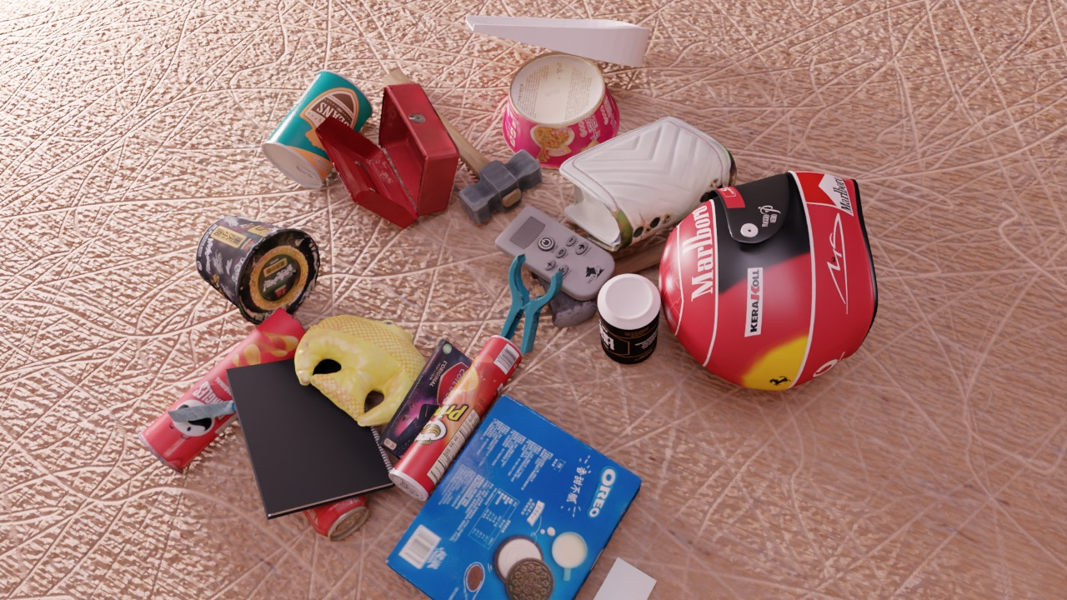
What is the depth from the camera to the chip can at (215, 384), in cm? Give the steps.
Opposite edges: (295, 318), (156, 456)
Physical size across the view ≈ 25.1 cm
Size in pixels = sqrt((295 - 156)^2 + (456 - 318)^2) = 196 px
Focal length ≈ 760 px
Depth = focal length * physical size / size in pixels = 760 * 25.1 / 196 = 97.3 cm
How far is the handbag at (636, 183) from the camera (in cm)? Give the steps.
Opposite edges: (567, 216), (724, 146)
Physical size across the view ≈ 22.5 cm
Size in pixels = sqrt((724 - 567)^2 + (216 - 146)^2) = 172 px
Depth = focal length * physical size / size in pixels = 760 * 22.5 / 172 = 99.4 cm
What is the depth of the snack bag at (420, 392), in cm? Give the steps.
Opposite edges: (458, 349), (385, 449)
Physical size across the view ≈ 15.3 cm
Size in pixels = sqrt((458 - 385)^2 + (449 - 349)^2) = 124 px
Depth = focal length * physical size / size in pixels = 760 * 15.3 / 124 = 93.8 cm
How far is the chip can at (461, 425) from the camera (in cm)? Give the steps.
Opposite edges: (513, 343), (404, 492)
Physical size across the view ≈ 22.2 cm
Size in pixels = sqrt((513 - 404)^2 + (492 - 343)^2) = 185 px
Depth = focal length * physical size / size in pixels = 760 * 22.2 / 185 = 91.2 cm
